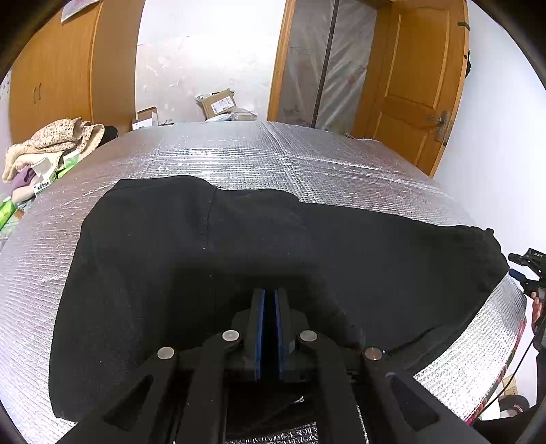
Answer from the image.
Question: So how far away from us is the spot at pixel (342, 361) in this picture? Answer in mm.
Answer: Looks like 61 mm.

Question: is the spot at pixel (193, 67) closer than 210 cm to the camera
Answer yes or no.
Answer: yes

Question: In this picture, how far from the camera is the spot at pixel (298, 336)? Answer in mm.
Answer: 78 mm or so.

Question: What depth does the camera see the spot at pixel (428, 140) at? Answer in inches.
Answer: Depth: 32.1 in.

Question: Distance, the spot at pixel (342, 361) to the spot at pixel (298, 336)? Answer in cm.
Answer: Somewhere around 2.2 cm.

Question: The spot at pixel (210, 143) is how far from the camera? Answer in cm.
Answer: The spot at pixel (210, 143) sits about 35.6 cm away.

